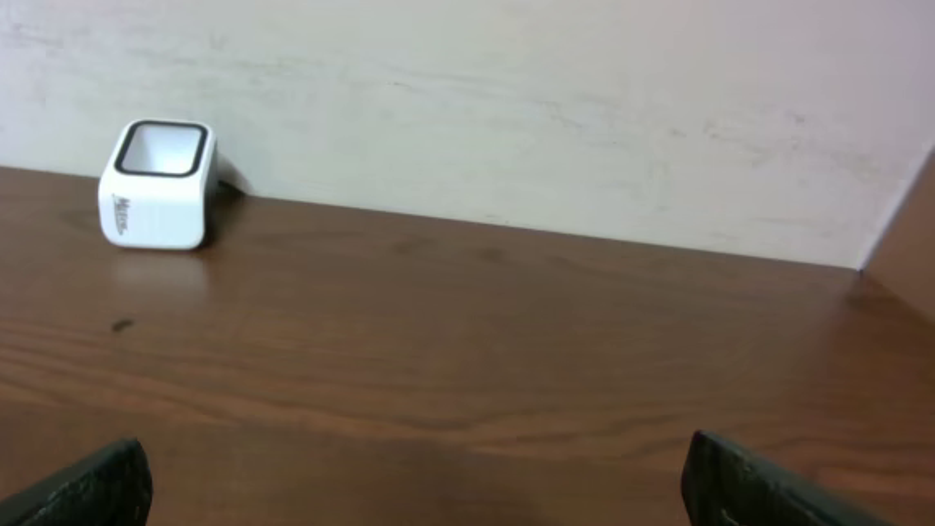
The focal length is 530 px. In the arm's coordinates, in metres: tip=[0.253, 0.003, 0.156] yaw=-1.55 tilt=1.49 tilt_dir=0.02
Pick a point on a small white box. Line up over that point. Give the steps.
Small white box: at (159, 182)
Spot straight below the gripper: below the picture
Gap right in the picture ≈ -0.211 m
Gap up in the picture ≈ 0.375 m
Picture right, in the arm's axes = (cos(yaw), sin(yaw)) = (cos(-1.55), sin(-1.55)) = (0.021, -1.000)
Picture up, in the arm's axes = (-sin(yaw), cos(yaw)) = (1.000, 0.021)
Move = gap right · picture right + gap up · picture up = -0.211 · (0.021, -1.000) + 0.375 · (1.000, 0.021) = (0.371, 0.219) m
Target = tip + move = (0.253, 0.003) + (0.371, 0.219) = (0.624, 0.222) m
Length of the move = √(0.371² + 0.219²) = 0.431 m
Lined up to begin with (within 0.02 m)? 0.431 ≥ 0.02, so no
